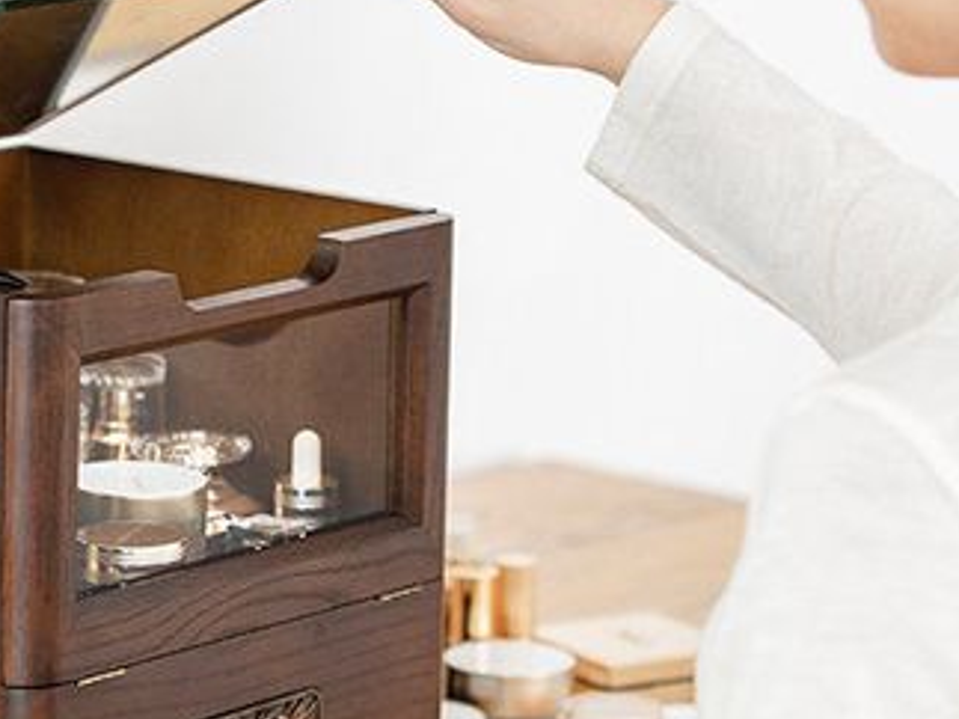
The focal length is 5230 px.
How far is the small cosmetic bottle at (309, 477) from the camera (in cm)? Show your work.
Edges: (308, 427), (307, 528)
Actual span ≈ 3.9 cm
Span in the image = √((308 − 307)² + (528 − 427)²) = 101 px
Depth = focal length × actual span / span in the image = 5230 × 3.9 / 101 = 202.0 cm
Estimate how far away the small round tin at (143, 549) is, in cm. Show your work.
Edges: (84, 562), (193, 546)
Actual span ≈ 4.1 cm
Span in the image = √((193 − 84)² + (562 − 546)²) = 110 px
Depth = focal length × actual span / span in the image = 5230 × 4.1 / 110 = 194.9 cm
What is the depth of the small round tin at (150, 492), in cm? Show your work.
Edges: (77, 493), (205, 498)
Actual span ≈ 4.8 cm
Span in the image = √((205 − 77)² + (498 − 493)²) = 128 px
Depth = focal length × actual span / span in the image = 5230 × 4.8 / 128 = 196.1 cm
